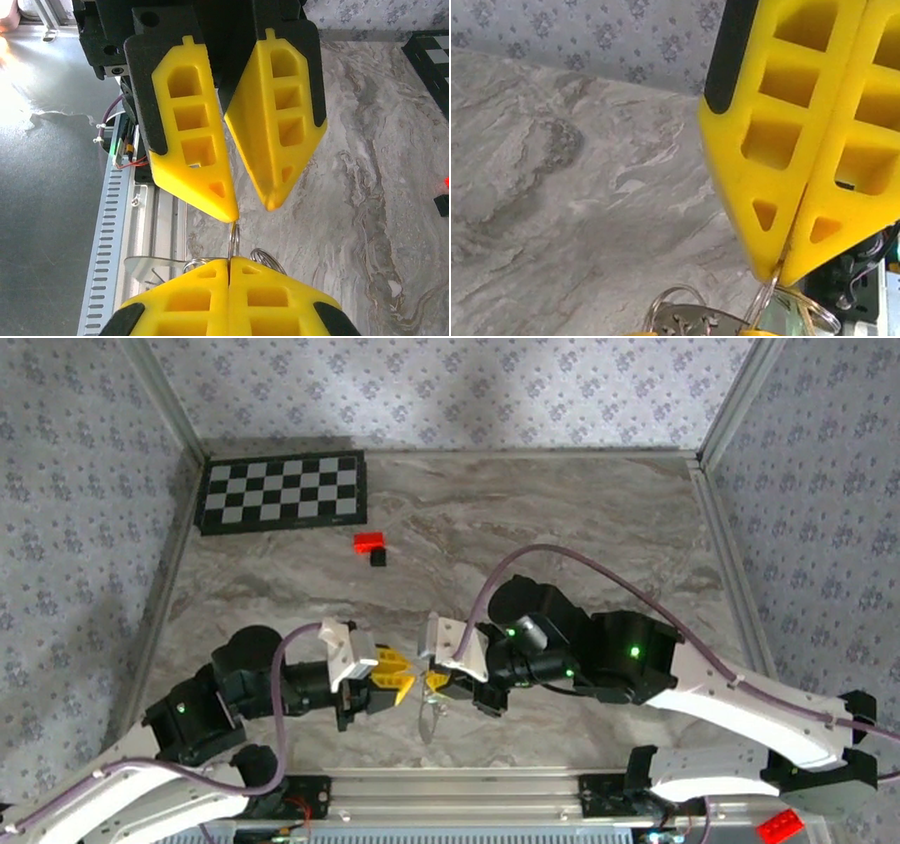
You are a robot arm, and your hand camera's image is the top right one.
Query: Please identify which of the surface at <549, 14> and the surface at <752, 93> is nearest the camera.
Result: surface at <752, 93>
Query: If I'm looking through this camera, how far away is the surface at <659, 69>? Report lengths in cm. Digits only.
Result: 83.7
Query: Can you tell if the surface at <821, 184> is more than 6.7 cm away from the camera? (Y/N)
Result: Y
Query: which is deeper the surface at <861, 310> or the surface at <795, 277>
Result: surface at <861, 310>
